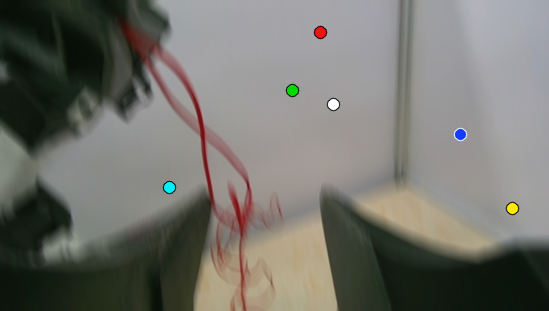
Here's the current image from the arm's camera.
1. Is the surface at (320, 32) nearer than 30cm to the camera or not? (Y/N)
N
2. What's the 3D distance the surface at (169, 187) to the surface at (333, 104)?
About 48.3cm.
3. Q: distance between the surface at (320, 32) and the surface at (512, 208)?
That's roughly 60.4cm.
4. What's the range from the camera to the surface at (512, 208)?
Approximately 62.9cm.
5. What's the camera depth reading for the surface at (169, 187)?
It's roughly 70.4cm from the lens.
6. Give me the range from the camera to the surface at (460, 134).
Looks like 69.9cm.
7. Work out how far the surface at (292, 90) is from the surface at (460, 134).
Roughly 43.9cm in a straight line.
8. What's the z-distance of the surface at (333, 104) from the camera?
I'd say 76.8cm.
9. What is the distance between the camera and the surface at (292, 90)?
Somewhere near 71.3cm.
